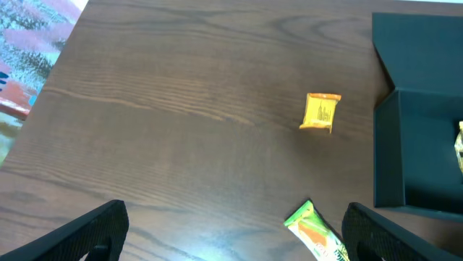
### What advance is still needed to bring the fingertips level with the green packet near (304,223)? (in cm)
20.1 cm

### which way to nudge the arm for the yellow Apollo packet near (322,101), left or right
right

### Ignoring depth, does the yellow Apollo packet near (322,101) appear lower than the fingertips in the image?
no

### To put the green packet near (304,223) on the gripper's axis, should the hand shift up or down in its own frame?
down

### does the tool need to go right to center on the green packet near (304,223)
yes

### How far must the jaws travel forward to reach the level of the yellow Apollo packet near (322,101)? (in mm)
346 mm

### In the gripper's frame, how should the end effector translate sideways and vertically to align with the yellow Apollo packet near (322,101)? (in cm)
right by 16.6 cm / down by 7.2 cm

